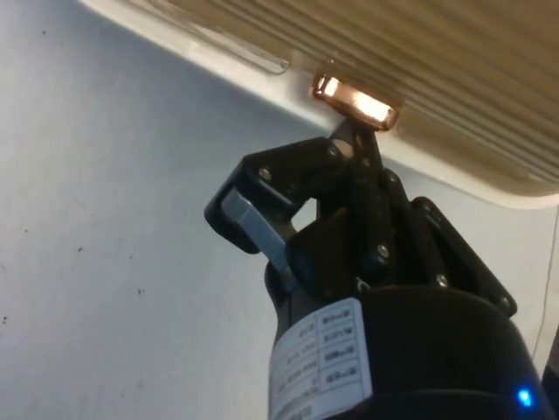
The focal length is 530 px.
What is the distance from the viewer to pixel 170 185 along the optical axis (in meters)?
0.405

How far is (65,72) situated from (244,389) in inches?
12.01

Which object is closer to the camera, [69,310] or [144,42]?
[144,42]

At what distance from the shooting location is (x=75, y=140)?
1.241ft

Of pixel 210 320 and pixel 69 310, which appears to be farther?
pixel 210 320

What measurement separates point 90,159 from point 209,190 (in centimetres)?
8.9

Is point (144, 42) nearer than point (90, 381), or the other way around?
point (144, 42)

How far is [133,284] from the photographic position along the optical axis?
42.6 centimetres

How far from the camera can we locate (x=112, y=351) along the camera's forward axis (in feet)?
1.450

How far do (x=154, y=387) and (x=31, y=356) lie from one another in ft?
0.336

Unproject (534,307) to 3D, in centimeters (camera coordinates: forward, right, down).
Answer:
(53.0, 25.1, 8.7)

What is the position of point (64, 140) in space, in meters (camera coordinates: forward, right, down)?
(0.377, -0.153, -0.055)

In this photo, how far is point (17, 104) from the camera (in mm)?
362

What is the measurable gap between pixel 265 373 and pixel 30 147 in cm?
27.4

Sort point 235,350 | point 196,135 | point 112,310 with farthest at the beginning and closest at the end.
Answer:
point 235,350 → point 112,310 → point 196,135

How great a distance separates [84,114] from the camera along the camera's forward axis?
1.225 ft

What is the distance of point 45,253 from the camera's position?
0.401m

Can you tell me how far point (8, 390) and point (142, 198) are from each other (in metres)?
0.194

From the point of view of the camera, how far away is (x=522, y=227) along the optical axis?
1.623ft

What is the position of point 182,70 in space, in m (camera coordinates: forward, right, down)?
(0.379, -0.070, -0.106)

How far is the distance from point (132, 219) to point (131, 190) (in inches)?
0.91

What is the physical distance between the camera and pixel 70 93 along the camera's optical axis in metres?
0.367

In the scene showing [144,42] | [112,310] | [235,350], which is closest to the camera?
[144,42]
